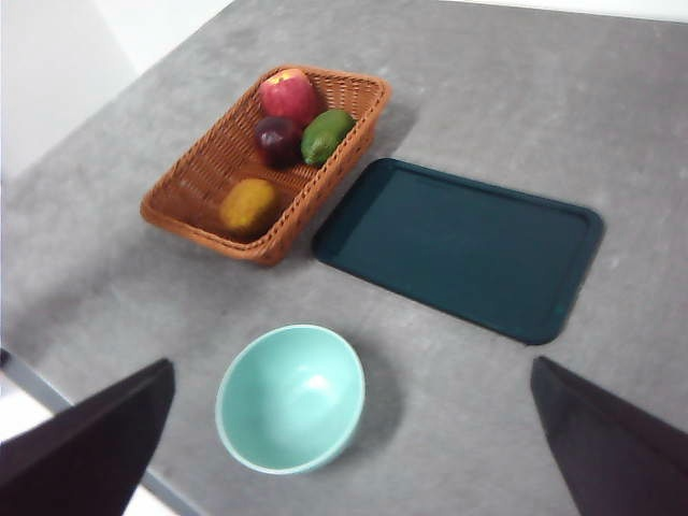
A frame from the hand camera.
### How far from the brownish-orange fruit at (251, 205) is the red apple at (288, 94) (centimetres)? Roughly is fine. Number only.
17

### Compare the depth of the green fruit at (326, 134) and the empty teal bowl at (290, 399). Which is farther?
green fruit

### Width of the brownish-orange fruit at (251, 205) please. Measure in centimetres. Roughly is fine. Number only.
5

### how long is the dark teal rectangular plate at (461, 245) actually, not in the image
Measure in centimetres. Roughly is fine. Number only.
27

### how far the dark teal rectangular plate at (461, 245) from the dark purple fruit at (276, 139)
Measure in centimetres. Roughly is fine. Number only.
25

